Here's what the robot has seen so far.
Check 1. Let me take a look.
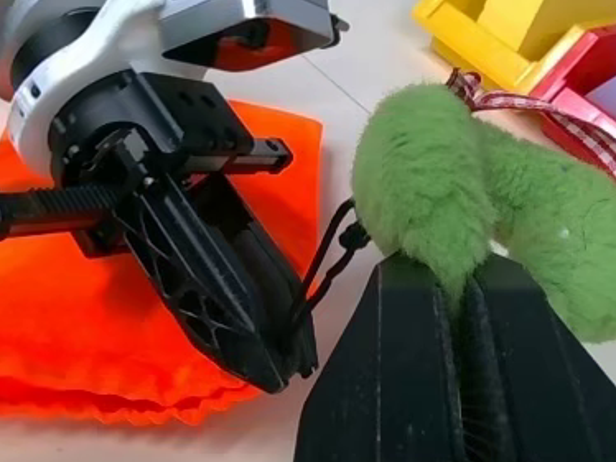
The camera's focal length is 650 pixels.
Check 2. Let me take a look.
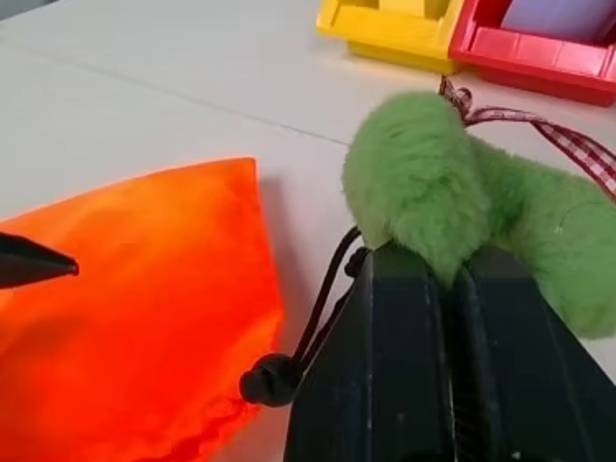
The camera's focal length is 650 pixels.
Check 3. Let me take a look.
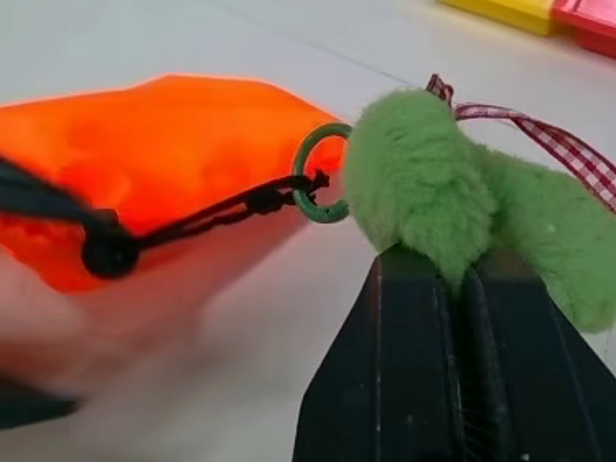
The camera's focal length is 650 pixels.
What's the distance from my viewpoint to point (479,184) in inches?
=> 3.8
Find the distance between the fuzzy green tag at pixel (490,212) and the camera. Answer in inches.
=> 3.7
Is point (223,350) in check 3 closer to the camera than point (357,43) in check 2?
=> yes
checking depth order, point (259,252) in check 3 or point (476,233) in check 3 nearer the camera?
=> point (476,233) in check 3
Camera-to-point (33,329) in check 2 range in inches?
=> 11.1
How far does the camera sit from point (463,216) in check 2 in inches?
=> 3.5
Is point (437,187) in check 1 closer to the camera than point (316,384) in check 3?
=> no
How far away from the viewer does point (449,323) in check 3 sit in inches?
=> 2.9
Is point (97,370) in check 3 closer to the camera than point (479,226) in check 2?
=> no
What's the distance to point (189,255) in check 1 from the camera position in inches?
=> 7.5
